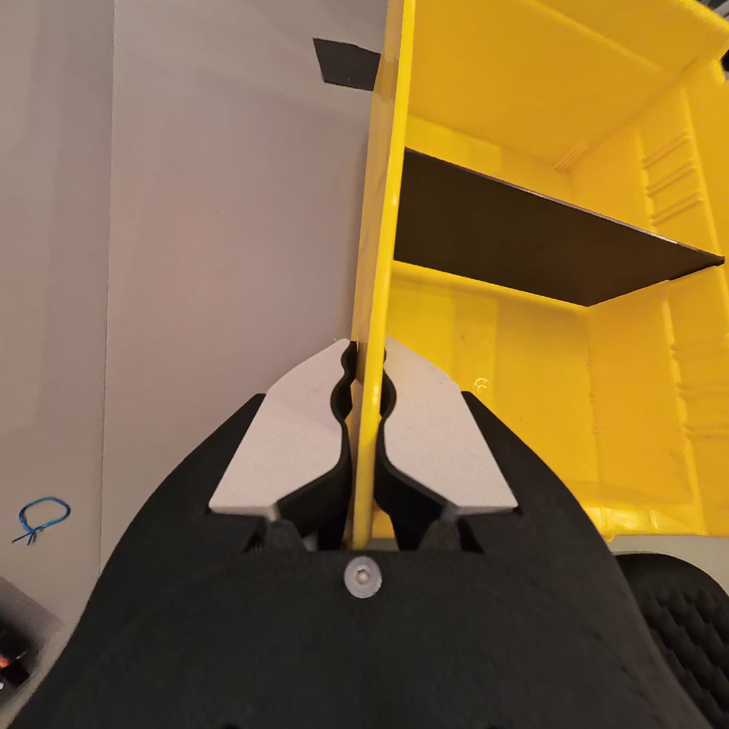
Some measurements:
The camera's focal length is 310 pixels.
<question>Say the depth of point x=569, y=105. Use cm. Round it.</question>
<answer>21</answer>
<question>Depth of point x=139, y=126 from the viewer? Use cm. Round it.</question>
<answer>20</answer>
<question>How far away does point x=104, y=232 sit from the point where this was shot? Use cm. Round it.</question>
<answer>22</answer>
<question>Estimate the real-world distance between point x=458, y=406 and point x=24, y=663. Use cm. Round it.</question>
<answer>26</answer>
